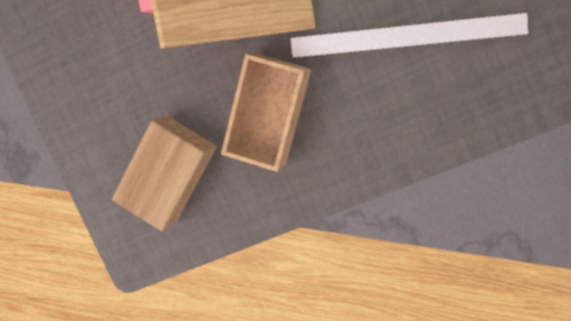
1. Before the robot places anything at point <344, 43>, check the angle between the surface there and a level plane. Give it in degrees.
0 deg
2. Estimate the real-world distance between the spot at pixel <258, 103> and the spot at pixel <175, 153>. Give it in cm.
6.7 cm
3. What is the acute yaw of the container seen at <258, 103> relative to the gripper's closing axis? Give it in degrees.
73 deg
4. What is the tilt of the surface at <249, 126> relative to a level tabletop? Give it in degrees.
0 deg
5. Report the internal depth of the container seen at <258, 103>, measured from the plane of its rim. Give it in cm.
2.6 cm
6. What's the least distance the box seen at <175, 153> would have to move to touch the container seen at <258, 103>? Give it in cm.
1.2 cm
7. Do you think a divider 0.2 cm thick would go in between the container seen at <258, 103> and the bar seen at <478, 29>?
Yes
